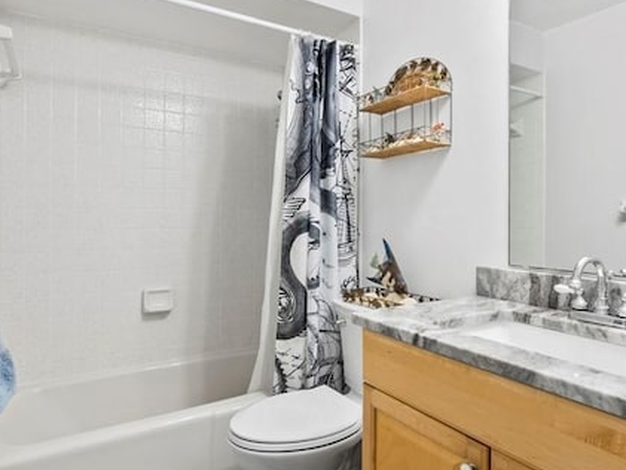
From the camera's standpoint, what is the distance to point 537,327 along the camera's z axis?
1272 mm

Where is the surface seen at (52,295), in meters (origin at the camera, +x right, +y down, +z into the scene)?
(-1.28, 0.29, 2.08)

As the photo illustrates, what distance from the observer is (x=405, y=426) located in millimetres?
1134

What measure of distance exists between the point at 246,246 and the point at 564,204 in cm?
171

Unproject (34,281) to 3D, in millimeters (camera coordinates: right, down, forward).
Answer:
(-1342, 223, 2032)

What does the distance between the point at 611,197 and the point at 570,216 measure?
0.12 m

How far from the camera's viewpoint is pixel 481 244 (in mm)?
1593

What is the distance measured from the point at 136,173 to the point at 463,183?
1.62 m

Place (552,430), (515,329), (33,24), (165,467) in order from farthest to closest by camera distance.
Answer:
(33,24)
(165,467)
(515,329)
(552,430)

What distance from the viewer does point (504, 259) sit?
1533 mm

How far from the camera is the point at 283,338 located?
1851 millimetres

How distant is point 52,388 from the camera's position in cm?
202

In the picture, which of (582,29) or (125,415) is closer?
(582,29)

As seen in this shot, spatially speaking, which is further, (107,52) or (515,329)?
(107,52)

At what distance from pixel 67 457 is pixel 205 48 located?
2.04 meters

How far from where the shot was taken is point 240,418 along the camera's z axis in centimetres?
147

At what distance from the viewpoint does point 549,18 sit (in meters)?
1.41

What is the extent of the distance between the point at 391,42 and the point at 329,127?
48cm

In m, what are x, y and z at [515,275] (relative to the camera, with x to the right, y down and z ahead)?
(0.65, 0.13, 1.47)

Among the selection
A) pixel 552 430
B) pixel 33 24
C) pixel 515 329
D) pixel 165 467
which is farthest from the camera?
pixel 33 24

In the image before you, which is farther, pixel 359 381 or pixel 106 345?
pixel 106 345

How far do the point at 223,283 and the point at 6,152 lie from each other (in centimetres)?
128

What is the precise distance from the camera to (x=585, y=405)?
0.78 m
